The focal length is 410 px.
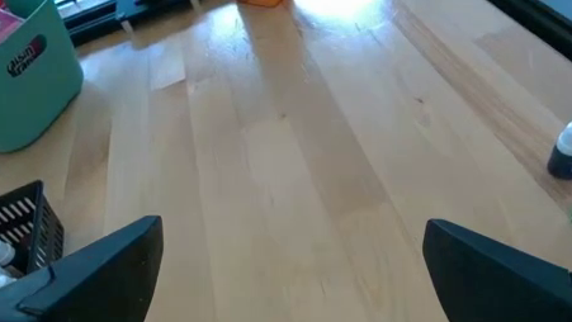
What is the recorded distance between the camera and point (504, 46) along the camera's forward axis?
0.389 metres

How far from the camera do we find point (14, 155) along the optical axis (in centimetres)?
45.4

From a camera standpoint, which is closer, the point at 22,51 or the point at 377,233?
the point at 377,233

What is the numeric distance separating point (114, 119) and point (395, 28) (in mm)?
324

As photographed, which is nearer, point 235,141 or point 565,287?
point 565,287

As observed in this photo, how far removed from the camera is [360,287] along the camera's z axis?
270mm

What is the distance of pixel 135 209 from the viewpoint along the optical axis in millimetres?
357

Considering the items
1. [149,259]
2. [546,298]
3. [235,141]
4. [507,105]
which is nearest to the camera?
[546,298]

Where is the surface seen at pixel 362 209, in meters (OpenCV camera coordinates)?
(0.055, 0.036, 0.308)

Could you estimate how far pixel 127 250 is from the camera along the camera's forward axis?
82 mm

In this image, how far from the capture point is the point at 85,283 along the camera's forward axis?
0.218 ft

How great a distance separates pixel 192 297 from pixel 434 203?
18.5 cm

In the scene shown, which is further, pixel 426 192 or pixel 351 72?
pixel 351 72

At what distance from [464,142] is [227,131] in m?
0.207

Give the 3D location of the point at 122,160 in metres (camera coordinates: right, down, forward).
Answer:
(-0.167, -0.001, 0.406)

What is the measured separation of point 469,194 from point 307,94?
17.7cm

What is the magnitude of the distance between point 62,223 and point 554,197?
1.295 feet

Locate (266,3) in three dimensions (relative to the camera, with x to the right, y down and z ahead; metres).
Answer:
(-0.026, -0.204, 0.531)

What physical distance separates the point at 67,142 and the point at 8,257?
16.9 centimetres

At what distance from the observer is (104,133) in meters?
0.442

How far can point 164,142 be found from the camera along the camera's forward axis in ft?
1.340

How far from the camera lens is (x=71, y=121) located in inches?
18.60

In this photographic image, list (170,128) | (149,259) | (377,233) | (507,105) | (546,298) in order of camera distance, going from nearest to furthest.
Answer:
(546,298), (149,259), (377,233), (507,105), (170,128)
